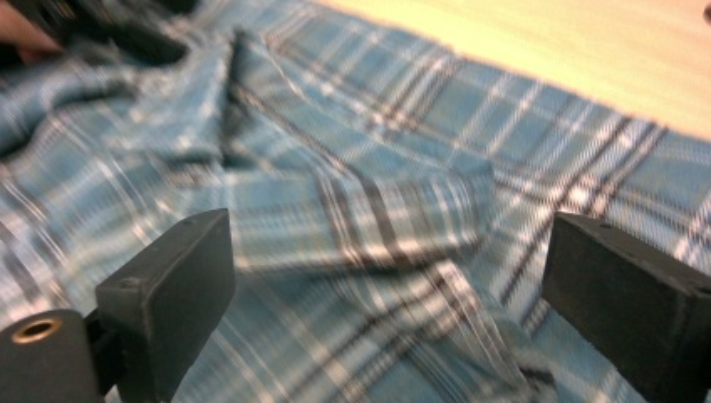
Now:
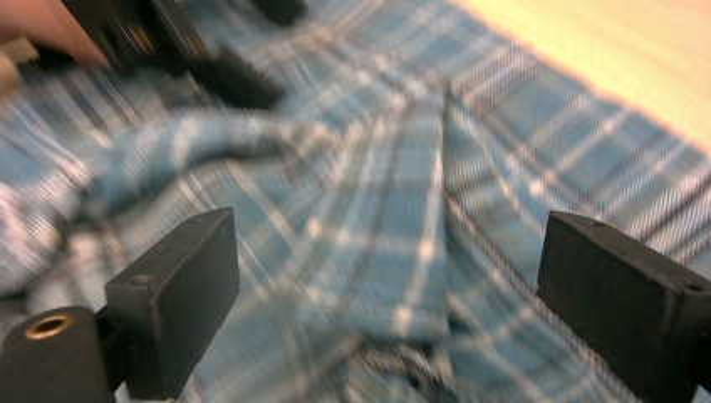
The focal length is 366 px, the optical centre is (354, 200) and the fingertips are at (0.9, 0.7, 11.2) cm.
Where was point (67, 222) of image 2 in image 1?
out of view
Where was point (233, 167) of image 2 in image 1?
[98, 104]
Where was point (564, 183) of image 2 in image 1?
[346, 82]
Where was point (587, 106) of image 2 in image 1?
[358, 28]
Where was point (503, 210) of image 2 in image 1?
[291, 100]
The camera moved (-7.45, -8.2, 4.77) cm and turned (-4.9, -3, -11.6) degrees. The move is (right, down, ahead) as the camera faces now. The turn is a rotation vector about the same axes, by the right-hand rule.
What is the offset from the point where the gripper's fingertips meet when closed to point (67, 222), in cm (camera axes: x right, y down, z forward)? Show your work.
Match in image 1: out of view, so can't triangulate
Depth by eye ≈ 15.2 cm
Right of the camera ≈ -12.1 cm
Down from the camera ≈ 0.9 cm
Offset = (right, down, depth) − fingertips = (-12.1, 0.9, 15.2) − (0.9, 0.7, 11.2) = (-13.0, 0.2, 4.0) cm
Would closing now pinch that exact spot? no
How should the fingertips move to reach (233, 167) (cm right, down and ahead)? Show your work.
Match in image 1: (98, 104)
Lens distortion: small
Without the rotation = (98, 104) rotated by (4.9, 3, 11.6) degrees = (145, 26)
Parallax in y = 26 − 167 = -141 px
Pixels from centre = 26 − 200 = -174 px
Depth = (focal length × move down − pixels from centre × move ahead) / parallax = (366 × (-8.2) − (-174) × 4.77) / (-141) = (-3001.2 − (-829.98)) / (-141) = -2171.22 / (-141) = 15.4 cm
Right of the camera = (x − centre x) × depth / focal length = (233 − 354) × 15.4 / 366 = -5.1 cm
Down from the camera = (y − centre y) × depth / focal length = (167 − 200) × 15.4 / 366 = -1.4 cm
Offset = (right, down, depth) − fingertips = (-5.1, -1.4, 15.4) − (0.9, 0.7, 11.2) = (-6.0, -2.1, 4.2) cm
Would closing now pinch that exact spot? no
